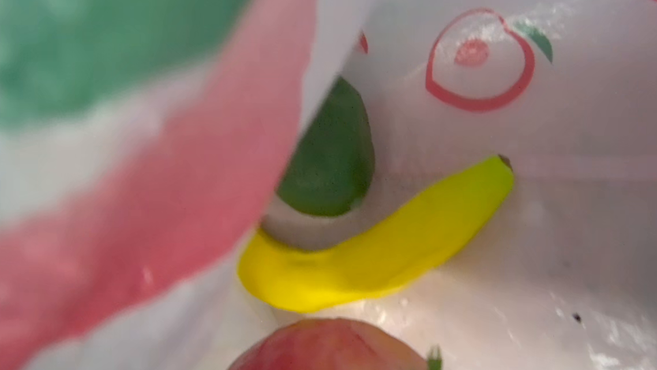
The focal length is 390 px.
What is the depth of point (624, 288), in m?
0.17
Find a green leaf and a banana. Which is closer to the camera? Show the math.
Green leaf: at (524, 26), depth ≈ 19.5 cm
Banana: at (301, 281), depth ≈ 22.4 cm
Depths: 19.5 < 22.4
Closer: green leaf
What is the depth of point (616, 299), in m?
0.17
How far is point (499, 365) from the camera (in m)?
0.18
